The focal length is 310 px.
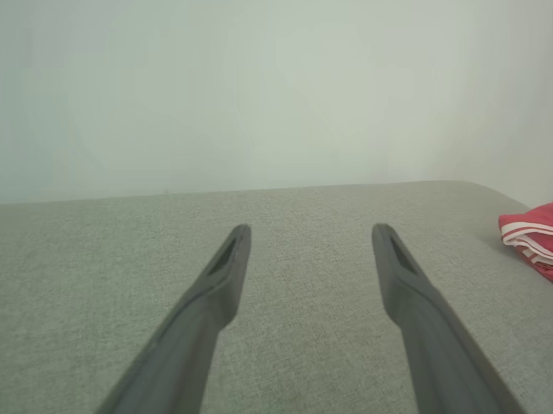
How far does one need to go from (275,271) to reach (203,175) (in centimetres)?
33.5

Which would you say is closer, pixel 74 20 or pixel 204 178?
pixel 74 20

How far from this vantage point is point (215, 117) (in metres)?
0.494

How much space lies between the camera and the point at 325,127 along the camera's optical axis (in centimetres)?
57.0

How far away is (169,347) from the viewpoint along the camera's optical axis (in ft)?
0.210

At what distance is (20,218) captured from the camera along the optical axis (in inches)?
10.60

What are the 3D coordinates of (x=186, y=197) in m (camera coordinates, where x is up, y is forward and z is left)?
(0.011, 0.347, 0.098)

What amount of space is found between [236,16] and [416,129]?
0.430 metres

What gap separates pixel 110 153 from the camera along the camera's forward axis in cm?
46.2

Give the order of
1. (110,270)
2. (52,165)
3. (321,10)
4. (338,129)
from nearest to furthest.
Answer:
(110,270)
(52,165)
(321,10)
(338,129)

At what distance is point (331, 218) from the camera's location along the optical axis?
0.322 m

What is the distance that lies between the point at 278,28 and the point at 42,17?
0.298m

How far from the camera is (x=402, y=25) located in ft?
1.764

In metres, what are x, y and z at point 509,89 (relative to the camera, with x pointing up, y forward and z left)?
(0.291, 0.680, -0.568)

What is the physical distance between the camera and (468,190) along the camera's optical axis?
0.517m

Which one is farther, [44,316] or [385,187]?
[385,187]

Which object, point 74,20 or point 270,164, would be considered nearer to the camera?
point 74,20

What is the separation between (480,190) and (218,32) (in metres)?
0.518

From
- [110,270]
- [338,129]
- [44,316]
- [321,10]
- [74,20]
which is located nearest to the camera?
[44,316]

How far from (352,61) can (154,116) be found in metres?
0.345

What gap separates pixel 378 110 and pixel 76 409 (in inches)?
24.31

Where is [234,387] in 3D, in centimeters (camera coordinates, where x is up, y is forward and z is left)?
(-9.2, 14.9, 2.2)

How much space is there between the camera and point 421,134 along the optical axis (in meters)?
0.658
